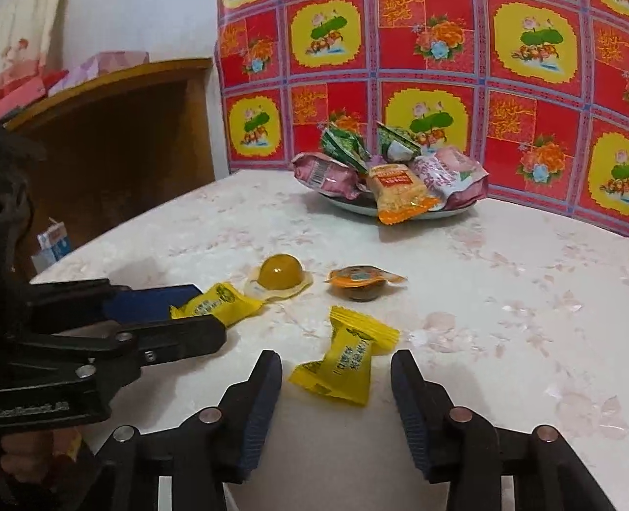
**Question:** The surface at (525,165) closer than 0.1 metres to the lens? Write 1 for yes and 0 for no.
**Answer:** 0

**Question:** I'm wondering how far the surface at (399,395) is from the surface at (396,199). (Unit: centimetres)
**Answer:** The distance from the surface at (396,199) to the surface at (399,395) is 16.3 centimetres.

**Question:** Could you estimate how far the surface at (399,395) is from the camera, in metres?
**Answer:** The range from the camera to the surface at (399,395) is 0.097 metres.

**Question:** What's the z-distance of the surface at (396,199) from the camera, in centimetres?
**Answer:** The surface at (396,199) is at a depth of 22.6 centimetres.

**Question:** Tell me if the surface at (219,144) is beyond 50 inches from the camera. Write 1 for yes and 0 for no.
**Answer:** 0

